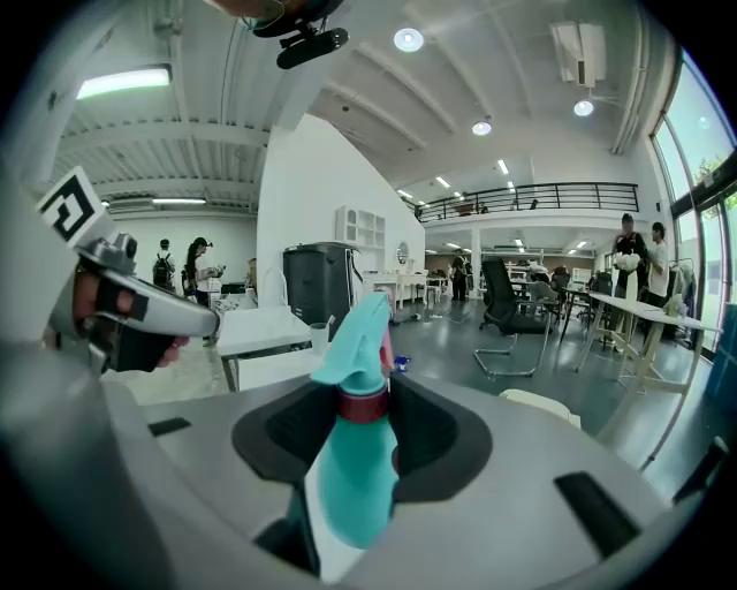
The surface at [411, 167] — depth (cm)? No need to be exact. The depth is 574 cm.
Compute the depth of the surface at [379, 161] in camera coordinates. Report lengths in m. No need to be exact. It's roughly 5.79 m from the lens.
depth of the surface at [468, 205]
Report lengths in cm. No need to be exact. Approximately 509 cm.
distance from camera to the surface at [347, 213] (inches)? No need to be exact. Close to 105 in.
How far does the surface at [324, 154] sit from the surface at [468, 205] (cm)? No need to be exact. My estimate is 498 cm.
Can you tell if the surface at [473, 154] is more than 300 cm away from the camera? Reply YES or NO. YES
